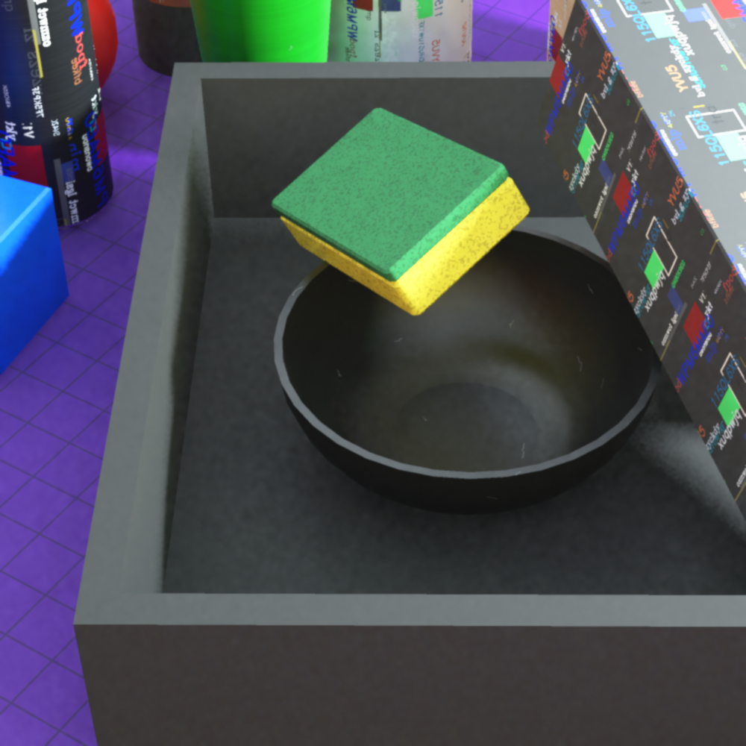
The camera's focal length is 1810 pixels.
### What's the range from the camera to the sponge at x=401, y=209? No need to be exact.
roughly 646 millimetres

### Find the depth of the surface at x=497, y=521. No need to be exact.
roughly 656 millimetres

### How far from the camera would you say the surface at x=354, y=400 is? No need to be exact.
roughly 690 millimetres

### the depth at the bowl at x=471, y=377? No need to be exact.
roughly 706 millimetres

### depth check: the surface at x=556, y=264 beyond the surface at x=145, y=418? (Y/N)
Y

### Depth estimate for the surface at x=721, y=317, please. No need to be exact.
roughly 589 millimetres

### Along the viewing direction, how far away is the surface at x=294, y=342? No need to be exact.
roughly 672 millimetres

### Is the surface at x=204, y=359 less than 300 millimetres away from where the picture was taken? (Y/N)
N

